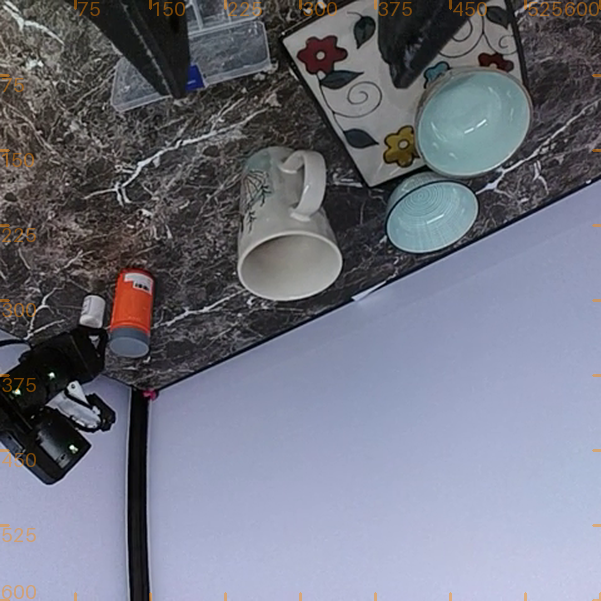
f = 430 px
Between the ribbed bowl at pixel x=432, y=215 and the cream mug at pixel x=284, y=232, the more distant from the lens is the ribbed bowl.
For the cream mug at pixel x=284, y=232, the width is 3.0 in.
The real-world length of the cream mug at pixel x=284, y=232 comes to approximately 6.1 in.
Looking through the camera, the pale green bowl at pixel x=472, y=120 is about 14.7 in away.
